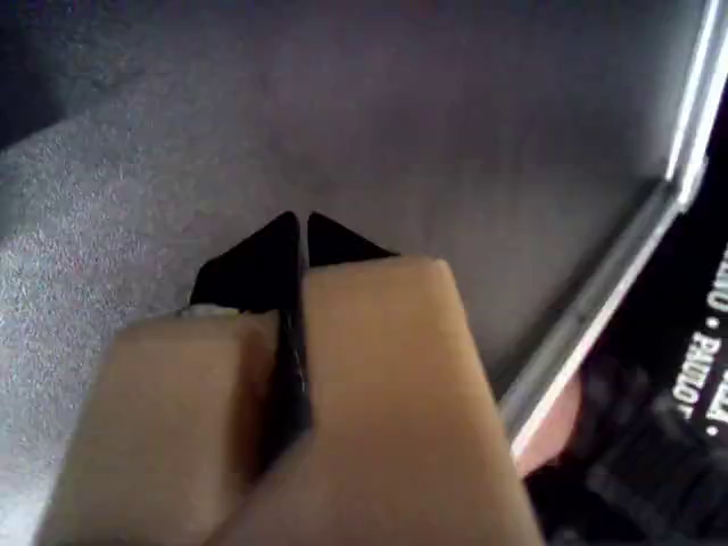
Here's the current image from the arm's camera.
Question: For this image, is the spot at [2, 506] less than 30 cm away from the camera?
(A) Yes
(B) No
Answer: (A)

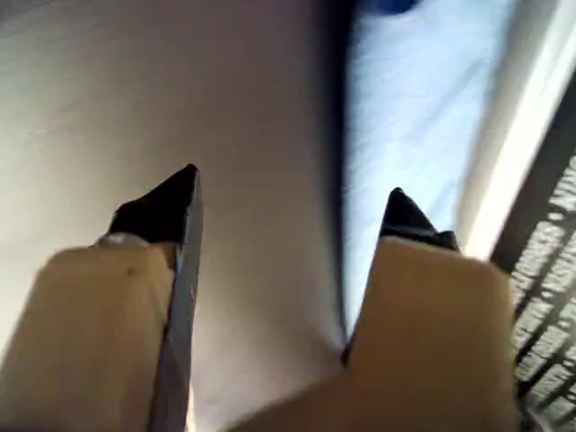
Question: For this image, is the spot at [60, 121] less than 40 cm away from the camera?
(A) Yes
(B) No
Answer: (A)

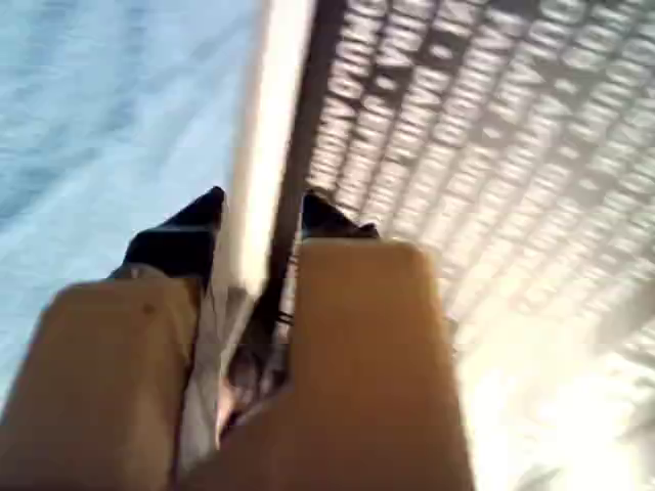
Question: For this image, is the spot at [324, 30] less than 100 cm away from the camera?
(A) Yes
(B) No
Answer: (A)

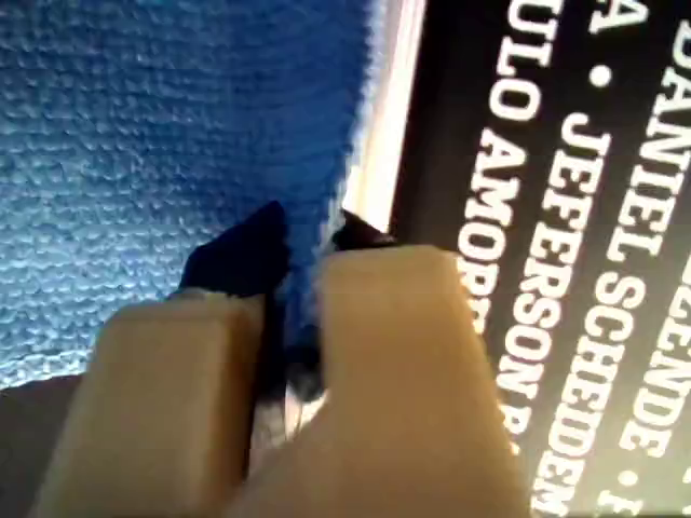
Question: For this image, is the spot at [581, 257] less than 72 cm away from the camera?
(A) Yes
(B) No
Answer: (A)

